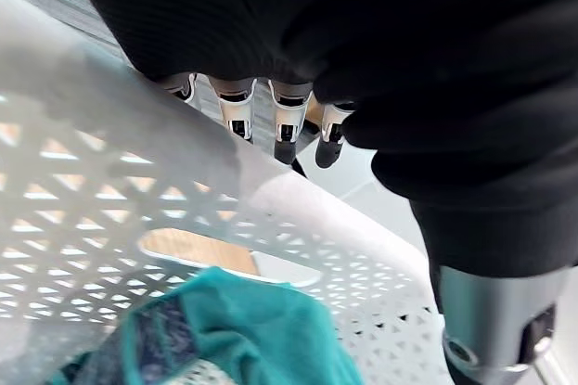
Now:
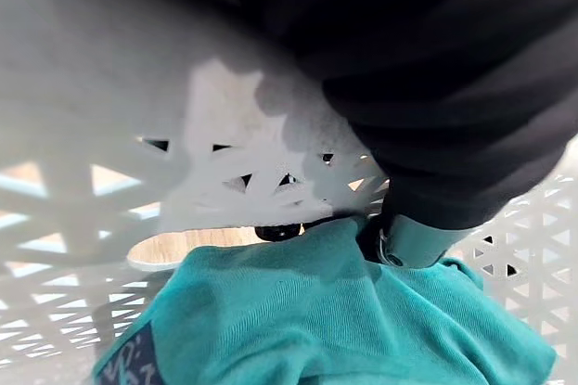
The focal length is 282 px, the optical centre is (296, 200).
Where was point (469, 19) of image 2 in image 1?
on the gripper
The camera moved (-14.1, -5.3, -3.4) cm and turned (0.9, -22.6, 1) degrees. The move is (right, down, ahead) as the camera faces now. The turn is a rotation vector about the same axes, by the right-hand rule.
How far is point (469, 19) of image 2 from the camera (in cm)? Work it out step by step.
Match in image 1: it moves with the camera, so can't triangulate
Depth by eye ≈ 4.9 cm
